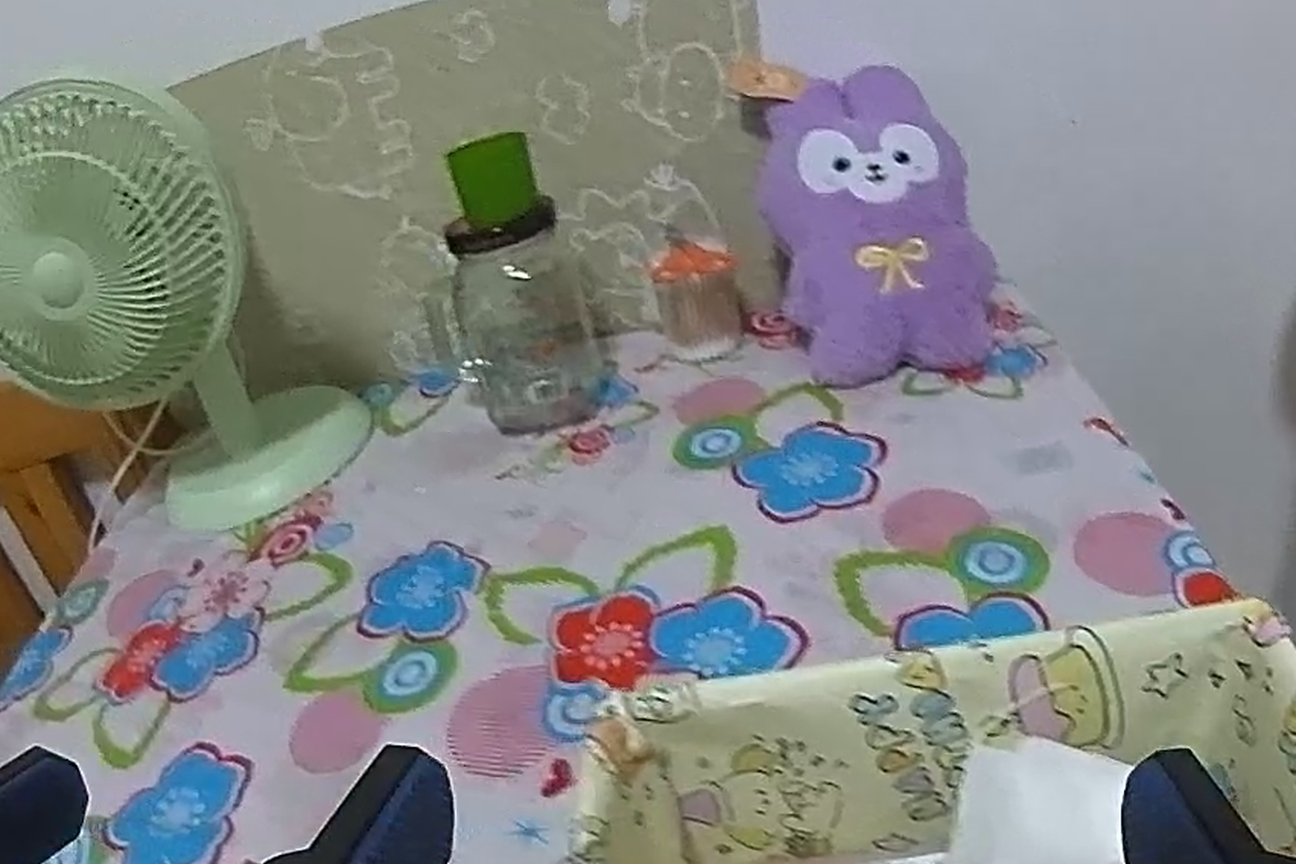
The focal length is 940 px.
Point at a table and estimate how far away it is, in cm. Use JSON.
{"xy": [943, 466], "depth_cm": 50.0}
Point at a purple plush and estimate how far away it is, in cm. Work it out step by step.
Pixel: (886, 225)
Opposite edges: (770, 237), (968, 198)
Apparent span = √((968 − 770)² + (237 − 198)²) = 202 px
True span ≈ 13.2 cm
Distance = focal length × true span / apparent span = 940 × 13.2 / 202 = 61.4 cm
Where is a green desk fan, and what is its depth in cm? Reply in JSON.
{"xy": [108, 286], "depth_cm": 41.6}
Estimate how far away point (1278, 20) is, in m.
0.607
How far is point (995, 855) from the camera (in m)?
0.227
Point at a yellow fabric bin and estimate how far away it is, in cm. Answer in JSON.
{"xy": [1097, 680], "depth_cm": 25.1}
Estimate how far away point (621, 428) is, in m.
0.583
